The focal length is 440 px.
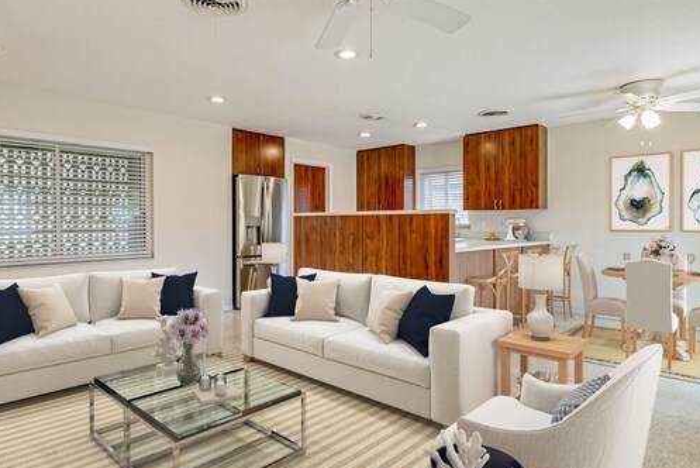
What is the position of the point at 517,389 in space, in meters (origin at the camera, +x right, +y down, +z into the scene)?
(1.22, 1.13, 3.26)

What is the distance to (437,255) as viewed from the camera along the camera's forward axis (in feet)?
13.9

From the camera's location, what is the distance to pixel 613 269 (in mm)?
4686

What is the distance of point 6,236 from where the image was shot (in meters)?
4.21

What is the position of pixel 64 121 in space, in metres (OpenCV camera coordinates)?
(-3.03, -1.19, 4.49)

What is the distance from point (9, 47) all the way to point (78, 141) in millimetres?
1469

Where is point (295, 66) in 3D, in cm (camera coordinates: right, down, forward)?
(-48, -145, 375)

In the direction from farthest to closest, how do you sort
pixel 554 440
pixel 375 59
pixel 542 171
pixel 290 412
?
pixel 542 171
pixel 375 59
pixel 290 412
pixel 554 440

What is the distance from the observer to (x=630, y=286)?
398 cm

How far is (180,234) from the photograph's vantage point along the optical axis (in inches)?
217

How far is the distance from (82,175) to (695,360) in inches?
253

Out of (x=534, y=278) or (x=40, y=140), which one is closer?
(x=534, y=278)

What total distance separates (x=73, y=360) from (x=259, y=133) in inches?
161

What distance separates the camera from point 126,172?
505 cm

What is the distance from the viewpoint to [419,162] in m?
7.86

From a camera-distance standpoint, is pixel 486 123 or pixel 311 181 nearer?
pixel 486 123

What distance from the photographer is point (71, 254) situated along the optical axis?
15.3 feet

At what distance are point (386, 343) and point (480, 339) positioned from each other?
652mm

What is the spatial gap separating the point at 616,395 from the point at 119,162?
5.21 m

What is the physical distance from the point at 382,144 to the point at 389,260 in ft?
11.5

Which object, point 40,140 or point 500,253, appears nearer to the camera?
point 40,140

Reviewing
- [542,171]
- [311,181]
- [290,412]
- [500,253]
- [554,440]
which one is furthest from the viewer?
[311,181]

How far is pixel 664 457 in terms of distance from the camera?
249 centimetres
